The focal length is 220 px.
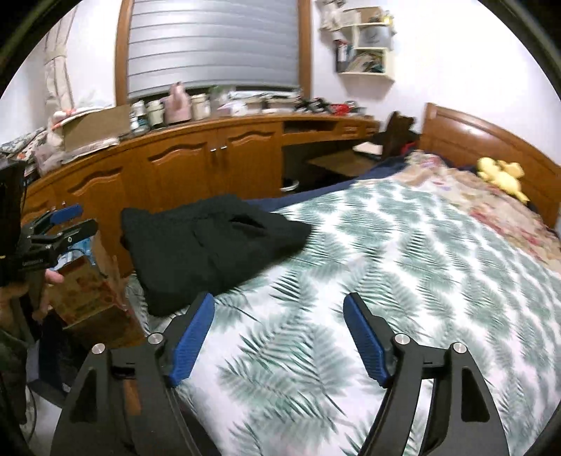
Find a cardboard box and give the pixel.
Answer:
(90, 294)

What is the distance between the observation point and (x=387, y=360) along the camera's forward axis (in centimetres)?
6.6

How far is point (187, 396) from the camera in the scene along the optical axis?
5.30 inches

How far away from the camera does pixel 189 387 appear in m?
0.142
